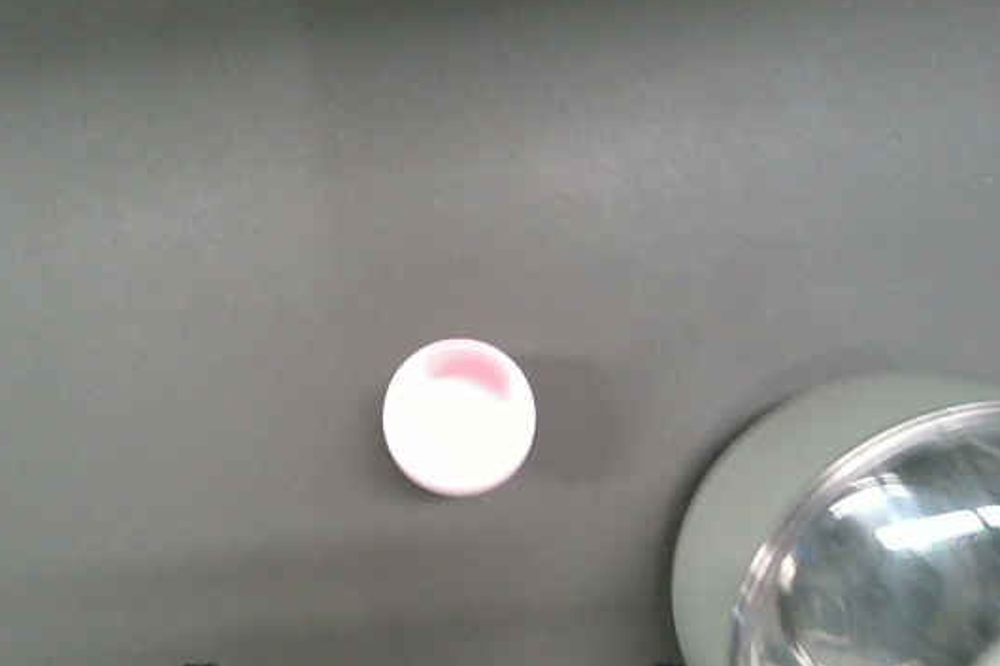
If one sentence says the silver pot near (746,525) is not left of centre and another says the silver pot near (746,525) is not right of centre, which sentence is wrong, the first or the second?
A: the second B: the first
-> A: the second
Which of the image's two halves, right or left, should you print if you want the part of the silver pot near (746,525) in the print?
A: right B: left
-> A: right
